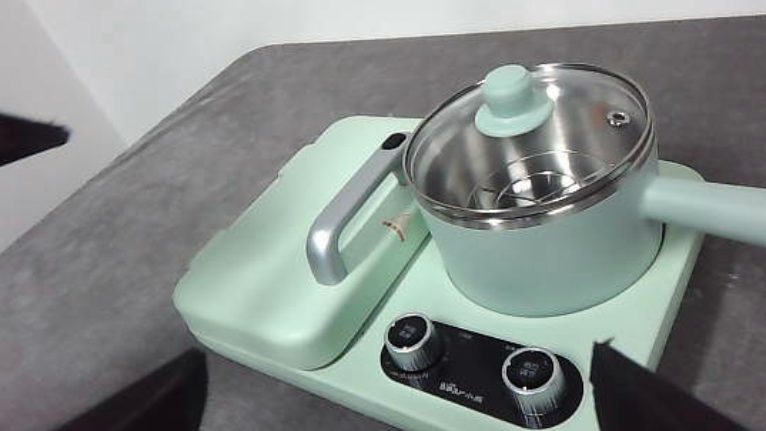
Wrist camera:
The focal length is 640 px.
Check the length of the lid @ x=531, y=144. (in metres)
about 0.151 m
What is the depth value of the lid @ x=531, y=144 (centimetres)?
about 39.0 cm
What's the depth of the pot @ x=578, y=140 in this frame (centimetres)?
about 38.1 cm
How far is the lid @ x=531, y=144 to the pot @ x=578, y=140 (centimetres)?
about 2.7 cm
